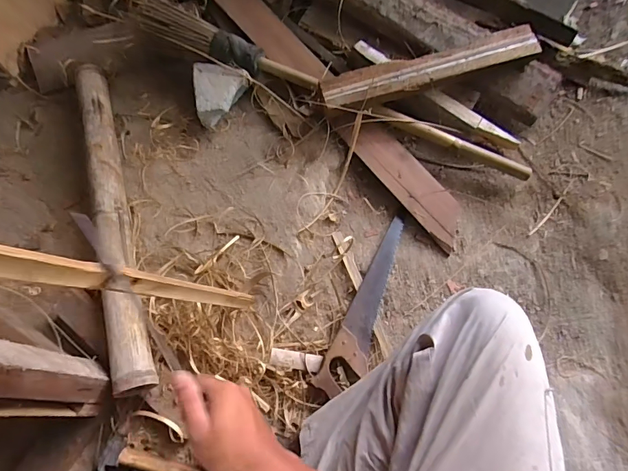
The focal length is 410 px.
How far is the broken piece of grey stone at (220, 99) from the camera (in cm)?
88.7
